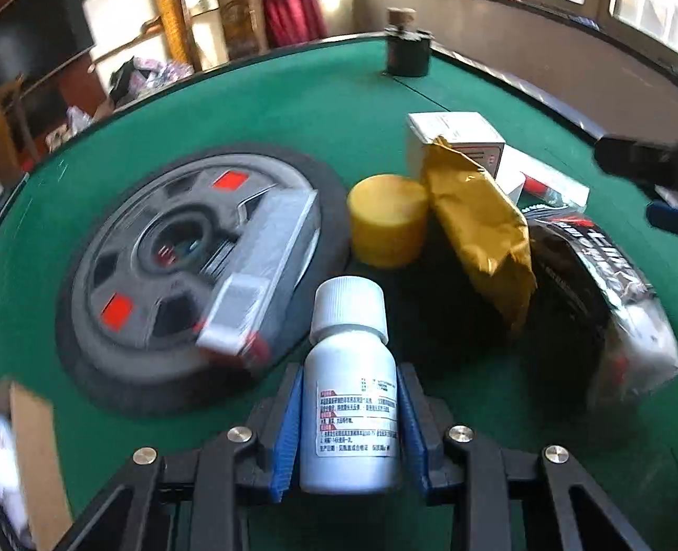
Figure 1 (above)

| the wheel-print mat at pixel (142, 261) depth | 190 mm |
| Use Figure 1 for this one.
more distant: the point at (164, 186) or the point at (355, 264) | the point at (164, 186) |
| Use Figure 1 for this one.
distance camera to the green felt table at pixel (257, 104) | 325 mm |
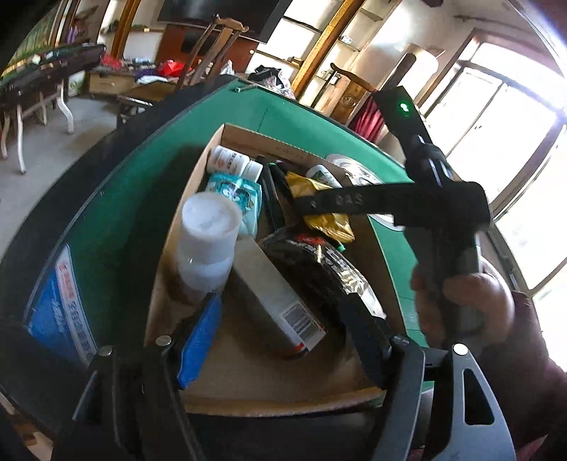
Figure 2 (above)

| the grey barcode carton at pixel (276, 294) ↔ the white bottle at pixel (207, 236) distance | 71 mm |
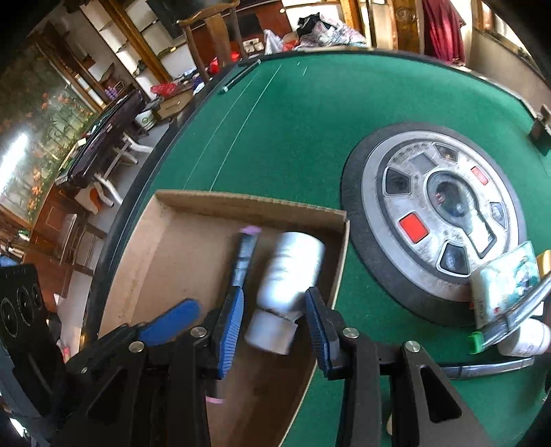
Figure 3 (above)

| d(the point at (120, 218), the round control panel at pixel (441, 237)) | 419 mm |
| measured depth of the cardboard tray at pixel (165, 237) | 225 mm |
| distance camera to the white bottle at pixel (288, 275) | 132 mm |
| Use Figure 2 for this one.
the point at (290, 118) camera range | 508 mm |
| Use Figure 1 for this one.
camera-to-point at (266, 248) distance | 147 mm |
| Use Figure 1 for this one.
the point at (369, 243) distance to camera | 162 mm |
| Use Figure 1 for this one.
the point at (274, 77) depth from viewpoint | 383 mm |
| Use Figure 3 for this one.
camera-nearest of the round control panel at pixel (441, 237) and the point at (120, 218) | the round control panel at pixel (441, 237) |
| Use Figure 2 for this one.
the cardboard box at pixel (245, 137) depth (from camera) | 271 mm |
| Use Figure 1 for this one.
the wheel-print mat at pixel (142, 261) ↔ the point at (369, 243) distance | 152 mm |
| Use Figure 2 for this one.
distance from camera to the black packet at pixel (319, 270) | 162 mm |
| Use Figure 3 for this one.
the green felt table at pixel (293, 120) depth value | 249 mm |
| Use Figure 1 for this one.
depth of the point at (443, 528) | 94 mm |
